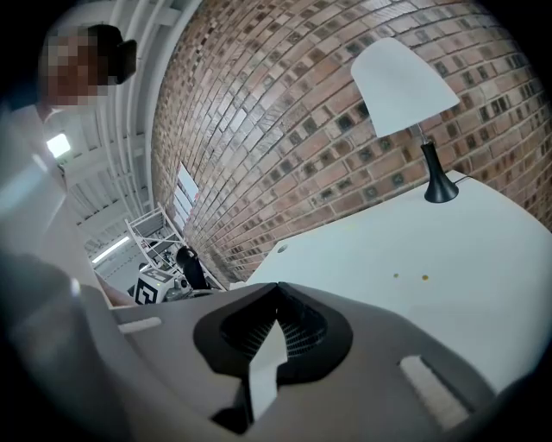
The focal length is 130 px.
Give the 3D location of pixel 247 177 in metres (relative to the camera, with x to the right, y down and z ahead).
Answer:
(-0.141, -0.207, 0.615)

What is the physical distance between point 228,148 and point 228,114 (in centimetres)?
16.3

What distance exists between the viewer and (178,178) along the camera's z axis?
3.285 feet

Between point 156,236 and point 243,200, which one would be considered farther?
point 156,236

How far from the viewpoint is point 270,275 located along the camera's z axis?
0.440 metres

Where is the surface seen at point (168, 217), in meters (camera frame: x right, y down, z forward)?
(-1.812, -0.038, 1.817)

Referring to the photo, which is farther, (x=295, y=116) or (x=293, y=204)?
(x=293, y=204)

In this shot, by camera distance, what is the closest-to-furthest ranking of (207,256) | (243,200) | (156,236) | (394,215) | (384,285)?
(384,285)
(394,215)
(243,200)
(207,256)
(156,236)

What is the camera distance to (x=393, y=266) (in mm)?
179

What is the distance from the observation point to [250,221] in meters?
0.765

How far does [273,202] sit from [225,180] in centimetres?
33.0

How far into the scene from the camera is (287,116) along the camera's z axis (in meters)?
0.393

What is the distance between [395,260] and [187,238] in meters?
2.202

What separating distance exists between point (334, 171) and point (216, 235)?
1.065 metres

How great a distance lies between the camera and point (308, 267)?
355 mm

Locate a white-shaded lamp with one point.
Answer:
[405, 87]

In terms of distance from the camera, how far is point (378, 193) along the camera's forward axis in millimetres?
371

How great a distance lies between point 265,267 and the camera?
532 millimetres
